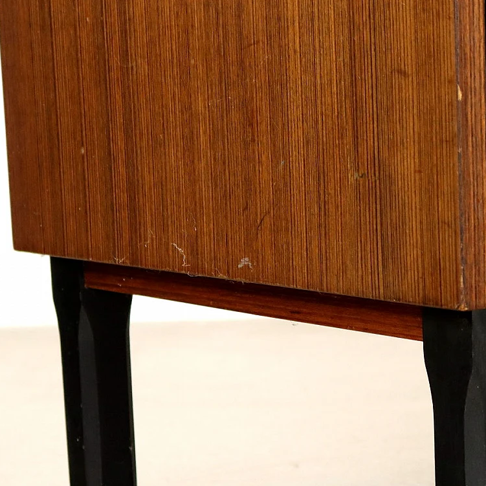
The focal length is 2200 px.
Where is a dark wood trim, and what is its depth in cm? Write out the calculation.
Position in the image: (264, 300)
Endpoints: (85, 273), (420, 325)
Apparent size = √((420 − 85)² + (325 − 273)²) = 339 px
True size ≈ 17.5 cm
Distance = focal length × true size / apparent size = 2200 × 17.5 / 339 = 113.6 cm
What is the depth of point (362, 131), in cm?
101.3
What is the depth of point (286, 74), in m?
1.052
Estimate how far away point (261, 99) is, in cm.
107.2
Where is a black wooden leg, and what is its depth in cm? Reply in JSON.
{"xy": [479, 477], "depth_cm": 102.6}
